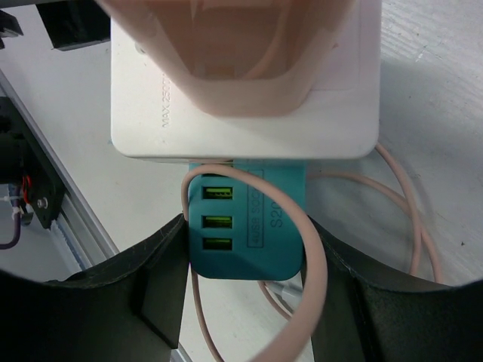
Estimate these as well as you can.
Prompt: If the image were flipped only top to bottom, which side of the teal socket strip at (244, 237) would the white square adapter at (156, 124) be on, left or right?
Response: left

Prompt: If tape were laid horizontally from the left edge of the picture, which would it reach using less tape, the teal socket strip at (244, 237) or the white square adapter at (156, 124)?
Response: the white square adapter

